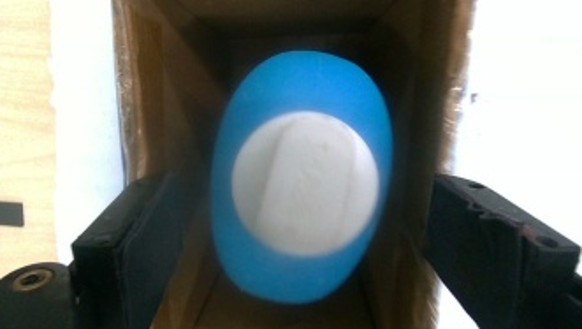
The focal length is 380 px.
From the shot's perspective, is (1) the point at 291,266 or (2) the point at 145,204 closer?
(2) the point at 145,204

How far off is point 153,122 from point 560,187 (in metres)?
0.28

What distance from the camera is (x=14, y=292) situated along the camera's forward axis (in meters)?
0.06

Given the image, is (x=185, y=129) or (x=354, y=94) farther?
(x=185, y=129)

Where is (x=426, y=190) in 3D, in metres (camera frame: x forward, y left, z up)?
(0.102, -0.035, -0.007)

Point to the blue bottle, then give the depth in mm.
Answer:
[301,185], 96 mm

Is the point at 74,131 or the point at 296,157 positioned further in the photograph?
the point at 74,131

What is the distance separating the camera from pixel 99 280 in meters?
0.07

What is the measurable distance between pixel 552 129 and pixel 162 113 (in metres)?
0.26

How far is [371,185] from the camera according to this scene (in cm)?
9.9

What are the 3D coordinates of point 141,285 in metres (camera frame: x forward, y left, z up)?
(0.073, 0.030, -0.024)

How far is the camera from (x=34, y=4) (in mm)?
281

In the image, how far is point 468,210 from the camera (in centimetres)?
8.2

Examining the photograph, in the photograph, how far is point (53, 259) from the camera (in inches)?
12.36

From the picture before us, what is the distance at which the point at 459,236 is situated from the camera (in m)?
0.09

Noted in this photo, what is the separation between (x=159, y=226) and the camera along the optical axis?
83mm

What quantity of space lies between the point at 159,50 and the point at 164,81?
0.037ft

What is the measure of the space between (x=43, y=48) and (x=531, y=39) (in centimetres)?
35.4
